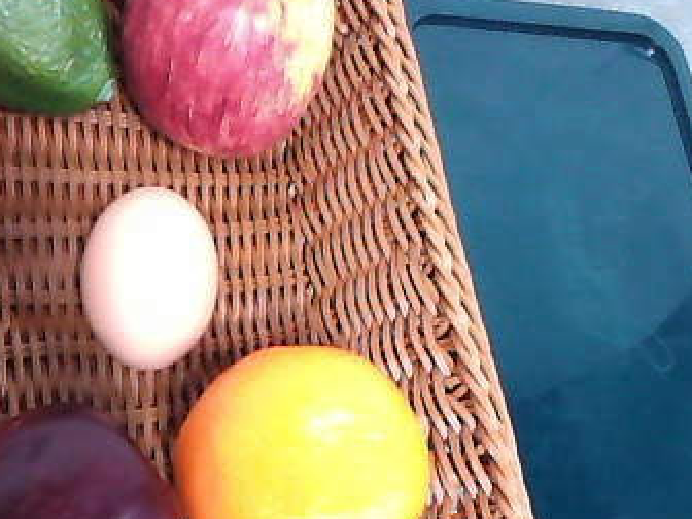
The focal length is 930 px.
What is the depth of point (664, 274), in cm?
42.4
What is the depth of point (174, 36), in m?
0.296
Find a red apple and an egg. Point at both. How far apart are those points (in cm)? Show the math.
Red apple: at (231, 1), depth ≈ 29.1 cm
Egg: at (149, 279), depth ≈ 28.8 cm
Gap across the image ≈ 9.0 cm
Depth gap = 29.1 - 28.8 = 0.3 cm
Total distance = √(gap across the image² + depth gap²) = √(9.0² + 0.3²) = 9.0 cm
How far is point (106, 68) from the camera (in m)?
0.314
